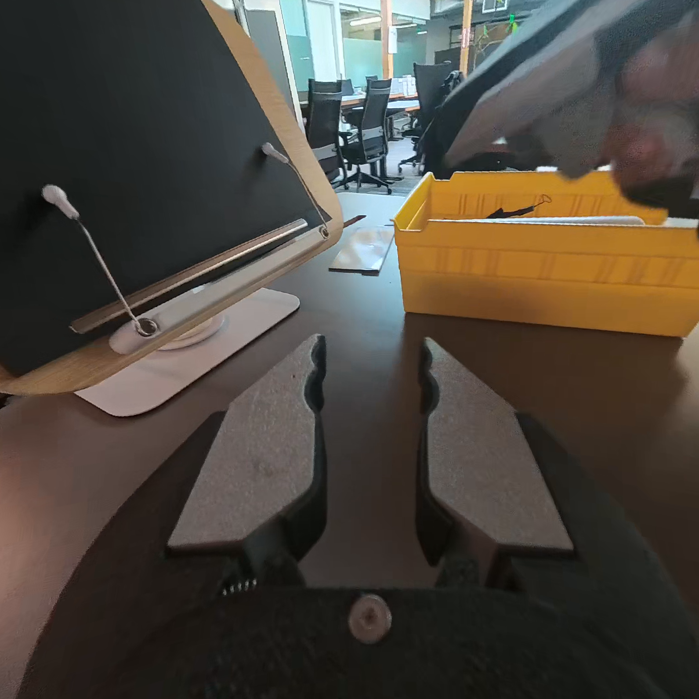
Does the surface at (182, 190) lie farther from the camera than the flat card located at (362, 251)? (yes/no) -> no
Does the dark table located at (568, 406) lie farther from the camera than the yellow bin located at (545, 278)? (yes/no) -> no
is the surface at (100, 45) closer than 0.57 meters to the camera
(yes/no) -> yes
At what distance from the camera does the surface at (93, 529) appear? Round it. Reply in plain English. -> The estimated depth of the surface at (93, 529) from the camera is 22 centimeters.
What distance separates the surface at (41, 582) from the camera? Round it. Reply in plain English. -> The surface at (41, 582) is at a depth of 20 centimeters.
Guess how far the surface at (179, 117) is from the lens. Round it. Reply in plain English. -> In camera coordinates, the surface at (179, 117) has a depth of 30 centimeters.
